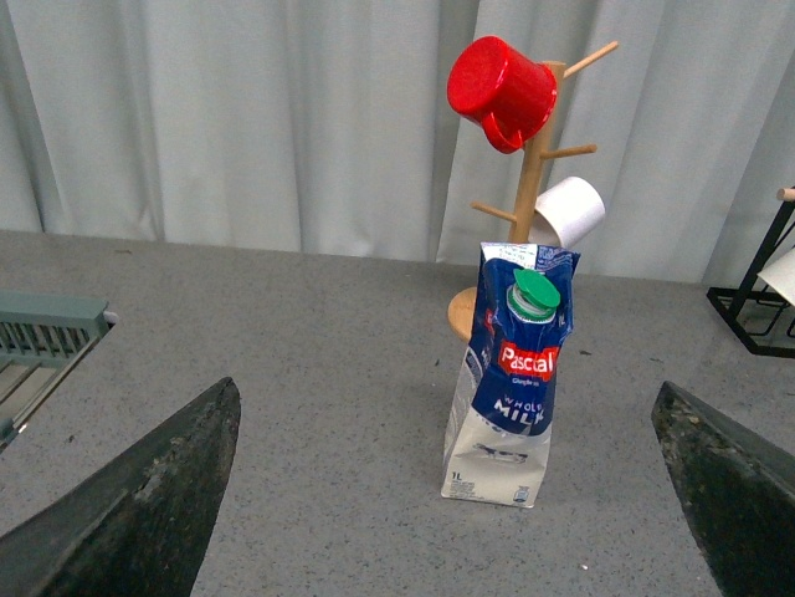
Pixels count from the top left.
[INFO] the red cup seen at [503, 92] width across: 9.2 centimetres.
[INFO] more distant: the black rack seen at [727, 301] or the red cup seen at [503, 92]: The black rack.
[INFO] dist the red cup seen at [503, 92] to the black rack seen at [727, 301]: 48.4 centimetres.
